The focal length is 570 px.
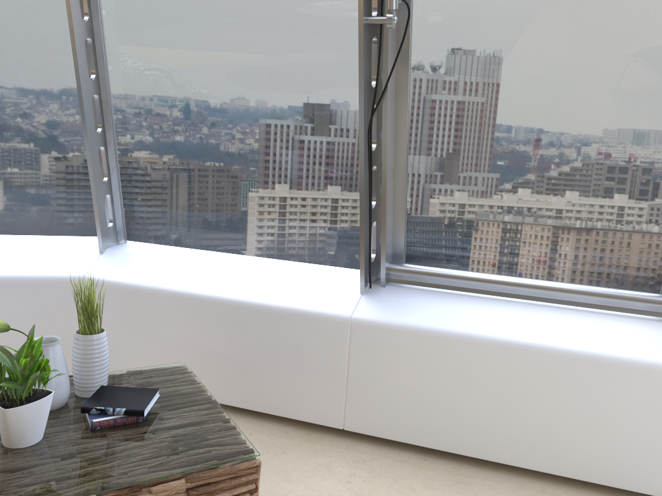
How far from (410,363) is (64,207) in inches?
91.5

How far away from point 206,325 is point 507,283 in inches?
60.3

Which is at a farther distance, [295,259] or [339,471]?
[295,259]

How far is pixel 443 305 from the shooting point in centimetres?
278

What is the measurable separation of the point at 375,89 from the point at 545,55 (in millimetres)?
744

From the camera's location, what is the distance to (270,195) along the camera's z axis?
320 cm

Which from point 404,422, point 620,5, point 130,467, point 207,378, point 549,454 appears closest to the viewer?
point 130,467

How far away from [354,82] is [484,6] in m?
0.67

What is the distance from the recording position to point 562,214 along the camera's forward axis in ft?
8.98

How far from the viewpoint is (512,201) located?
110 inches

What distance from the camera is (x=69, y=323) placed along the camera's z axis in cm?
320

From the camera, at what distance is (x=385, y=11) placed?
2.39m

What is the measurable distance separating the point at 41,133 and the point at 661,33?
10.4ft

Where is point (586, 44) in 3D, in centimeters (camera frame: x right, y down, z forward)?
(107, -85, 241)

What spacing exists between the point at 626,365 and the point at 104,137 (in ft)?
9.65

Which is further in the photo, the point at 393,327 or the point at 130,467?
the point at 393,327

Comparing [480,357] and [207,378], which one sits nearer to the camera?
[480,357]

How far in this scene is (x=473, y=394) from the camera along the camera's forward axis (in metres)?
2.59

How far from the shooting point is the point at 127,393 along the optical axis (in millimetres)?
2105

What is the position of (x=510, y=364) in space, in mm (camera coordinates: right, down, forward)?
(789, 514, 2523)

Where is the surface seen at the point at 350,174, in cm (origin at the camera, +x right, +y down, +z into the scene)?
(10, -39, 299)

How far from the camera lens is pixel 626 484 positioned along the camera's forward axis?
96.3 inches

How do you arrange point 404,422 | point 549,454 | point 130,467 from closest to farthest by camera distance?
point 130,467, point 549,454, point 404,422
